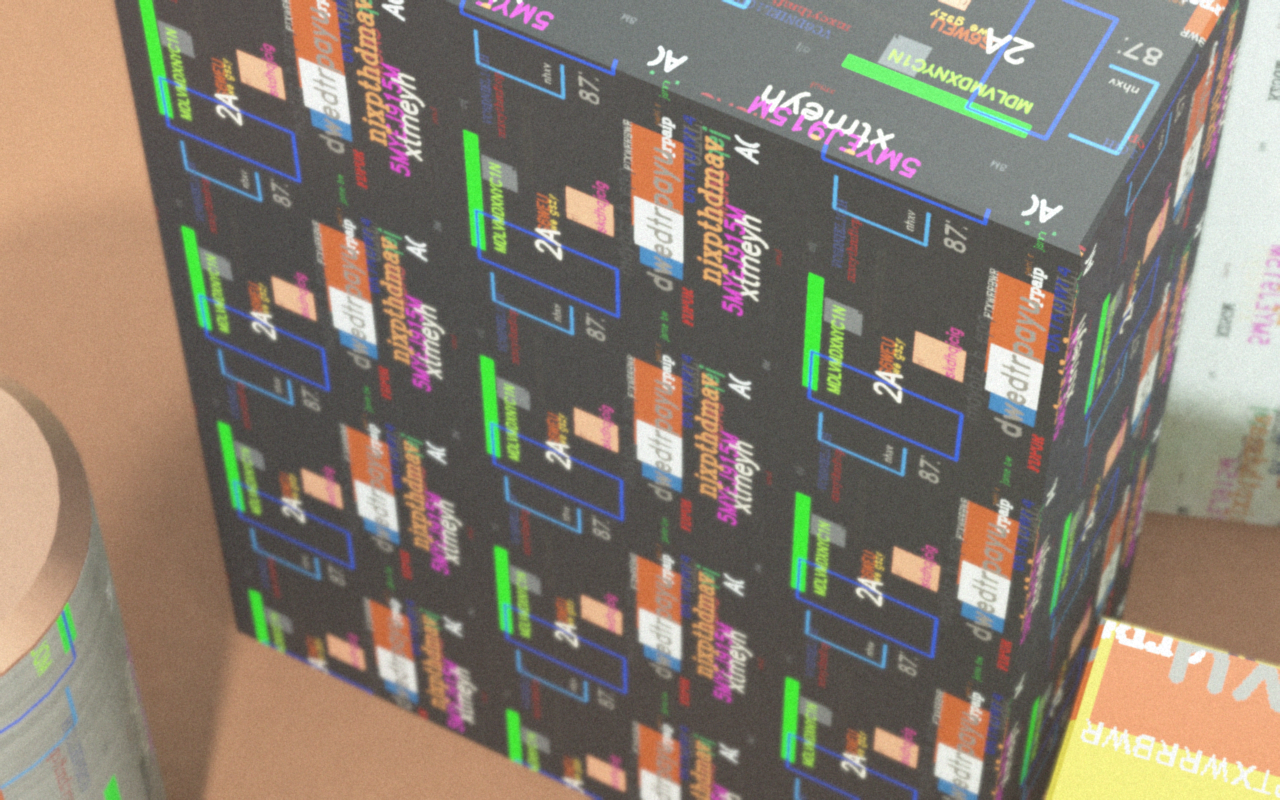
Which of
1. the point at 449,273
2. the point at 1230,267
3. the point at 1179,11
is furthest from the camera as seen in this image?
the point at 1230,267

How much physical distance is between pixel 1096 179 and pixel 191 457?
0.265 meters

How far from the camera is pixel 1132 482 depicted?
1.768 feet

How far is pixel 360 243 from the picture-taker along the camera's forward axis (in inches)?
19.85

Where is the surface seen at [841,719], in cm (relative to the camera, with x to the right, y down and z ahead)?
(3.2, 5.0, 54.2)

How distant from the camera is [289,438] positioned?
1.840 ft

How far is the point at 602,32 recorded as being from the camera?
444 millimetres

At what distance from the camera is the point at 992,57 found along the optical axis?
441mm

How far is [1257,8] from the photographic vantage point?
527 millimetres

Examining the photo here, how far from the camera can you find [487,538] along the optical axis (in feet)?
1.816

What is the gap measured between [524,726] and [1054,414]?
6.84 inches

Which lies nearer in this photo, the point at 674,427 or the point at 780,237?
the point at 780,237

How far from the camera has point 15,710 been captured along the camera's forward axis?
19.51 inches

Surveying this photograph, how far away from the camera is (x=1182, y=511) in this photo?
640mm

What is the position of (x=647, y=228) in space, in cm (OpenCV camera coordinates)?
(0.1, -2.3, 46.5)

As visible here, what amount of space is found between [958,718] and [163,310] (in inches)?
8.41

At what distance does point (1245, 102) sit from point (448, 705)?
0.175m

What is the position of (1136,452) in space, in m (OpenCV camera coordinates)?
(0.076, 0.008, 0.530)

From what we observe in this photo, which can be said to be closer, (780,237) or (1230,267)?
(780,237)

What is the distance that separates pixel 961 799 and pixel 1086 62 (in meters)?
0.147

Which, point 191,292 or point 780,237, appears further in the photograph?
point 191,292

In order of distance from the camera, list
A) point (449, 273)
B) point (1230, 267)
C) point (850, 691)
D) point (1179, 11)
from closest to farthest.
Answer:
point (1179, 11) → point (449, 273) → point (850, 691) → point (1230, 267)

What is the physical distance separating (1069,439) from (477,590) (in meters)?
0.134
